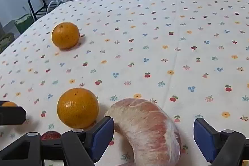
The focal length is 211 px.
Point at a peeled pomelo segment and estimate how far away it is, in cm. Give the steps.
Pixel: (151, 136)
Edge pixels: (130, 145), (173, 120)
Span in pixels = √((173 - 130)² + (145 - 120)²) = 50 px
Real span ≈ 3.7 cm
Distance = focal length × real span / span in pixels = 211 × 3.7 / 50 = 15.6 cm
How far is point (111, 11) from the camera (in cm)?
37.7
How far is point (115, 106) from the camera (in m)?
0.18
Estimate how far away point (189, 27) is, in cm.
30.1
